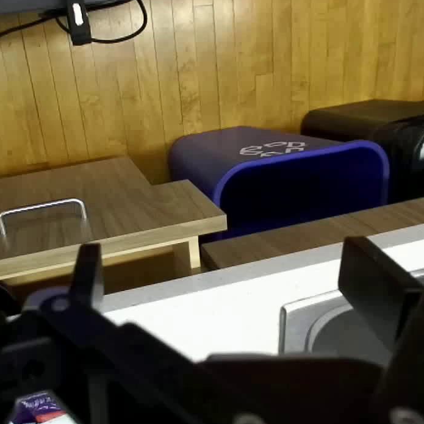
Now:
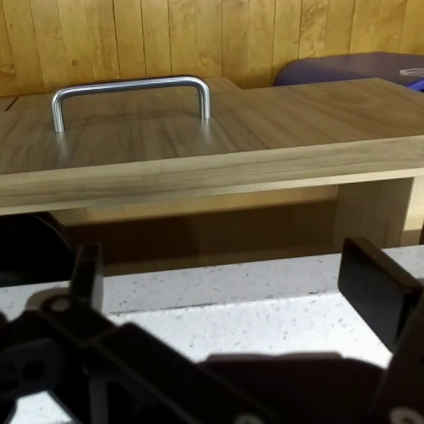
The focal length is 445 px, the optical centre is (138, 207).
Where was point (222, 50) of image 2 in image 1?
[125, 134]
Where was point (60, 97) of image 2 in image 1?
[2, 216]
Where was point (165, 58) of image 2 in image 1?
[82, 143]
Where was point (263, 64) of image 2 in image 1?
[158, 141]
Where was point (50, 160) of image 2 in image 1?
[0, 253]
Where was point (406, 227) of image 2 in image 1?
[192, 266]
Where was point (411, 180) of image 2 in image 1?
[187, 242]
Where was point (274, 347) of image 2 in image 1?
hidden
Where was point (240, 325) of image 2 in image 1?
hidden
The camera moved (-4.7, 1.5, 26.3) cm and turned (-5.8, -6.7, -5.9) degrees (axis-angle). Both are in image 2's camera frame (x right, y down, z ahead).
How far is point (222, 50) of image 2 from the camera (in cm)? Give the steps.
In image 1: (125, 134)
Lens distortion: small
Corrected for the turn = (125, 134) rotated by (5.8, 6.7, 5.9) degrees = (188, 88)
Shift in y = 88 - 50 = 38 px
Pixels from centre = 88 - 207 = -119 px
Depth = (focal length * move down - pixels from centre * move ahead) / shift = (445 * 1.5 - (-119) * 26.3) / 38 = (667.5 - (-3129.7)) / 38 = 3797.2 / 38 = 99.9 cm
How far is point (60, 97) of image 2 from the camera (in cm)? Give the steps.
In image 1: (2, 216)
Lens distortion: small
Corrected for the turn = (2, 216) rotated by (5.8, 6.7, 5.9) degrees = (59, 160)
Shift in y = 160 - 97 = 63 px
Pixels from centre = 160 - 207 = -47 px
Depth = (focal length * move down - pixels from centre * move ahead) / shift = (445 * 1.5 - (-47) * 26.3) / 63 = (667.5 - (-1236.1)) / 63 = 1903.6 / 63 = 30.2 cm
